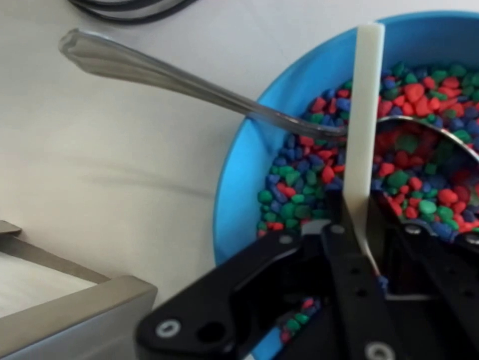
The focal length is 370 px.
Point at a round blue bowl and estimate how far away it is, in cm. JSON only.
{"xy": [238, 198], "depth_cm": 17.0}
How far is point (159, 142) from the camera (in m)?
0.244
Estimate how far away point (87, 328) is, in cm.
18.3
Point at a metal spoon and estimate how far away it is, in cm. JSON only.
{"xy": [178, 82], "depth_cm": 14.9}
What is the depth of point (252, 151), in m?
0.169
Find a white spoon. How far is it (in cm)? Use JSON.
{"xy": [364, 110], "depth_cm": 14.5}
